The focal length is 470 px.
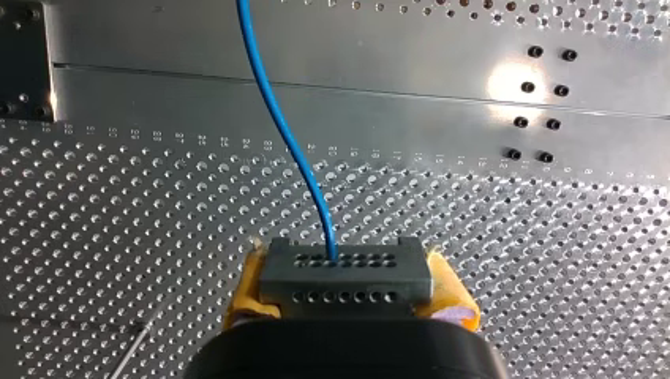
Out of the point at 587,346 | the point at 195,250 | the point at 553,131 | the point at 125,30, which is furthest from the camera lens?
the point at 587,346

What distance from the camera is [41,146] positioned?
17.14 inches

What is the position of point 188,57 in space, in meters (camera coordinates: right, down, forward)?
(-0.128, -0.125, 0.412)

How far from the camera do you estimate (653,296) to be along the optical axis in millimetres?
490

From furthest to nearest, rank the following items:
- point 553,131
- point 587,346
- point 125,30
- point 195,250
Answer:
point 587,346 > point 195,250 > point 553,131 > point 125,30

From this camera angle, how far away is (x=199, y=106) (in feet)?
1.395

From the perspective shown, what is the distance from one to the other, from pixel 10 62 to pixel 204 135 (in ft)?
0.567

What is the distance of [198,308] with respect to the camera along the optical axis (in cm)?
48.9

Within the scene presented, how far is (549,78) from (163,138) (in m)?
0.348

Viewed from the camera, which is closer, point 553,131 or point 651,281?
point 553,131

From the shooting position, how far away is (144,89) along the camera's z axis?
420 millimetres

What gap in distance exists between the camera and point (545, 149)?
1.442 ft

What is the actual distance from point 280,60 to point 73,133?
0.199 m

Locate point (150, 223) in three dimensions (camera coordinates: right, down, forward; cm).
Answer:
(-17.9, 2.0, 45.9)

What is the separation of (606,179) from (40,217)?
1.762 ft

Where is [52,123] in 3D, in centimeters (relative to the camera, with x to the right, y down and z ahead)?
(-25.5, -7.1, 42.9)

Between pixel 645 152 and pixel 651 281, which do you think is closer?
pixel 645 152

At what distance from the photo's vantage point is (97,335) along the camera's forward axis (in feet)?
1.643

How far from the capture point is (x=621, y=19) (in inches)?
15.94

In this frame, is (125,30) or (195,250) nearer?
(125,30)

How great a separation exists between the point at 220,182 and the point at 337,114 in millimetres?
127

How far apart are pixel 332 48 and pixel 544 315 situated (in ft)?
1.127

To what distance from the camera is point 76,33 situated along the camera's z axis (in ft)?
1.331
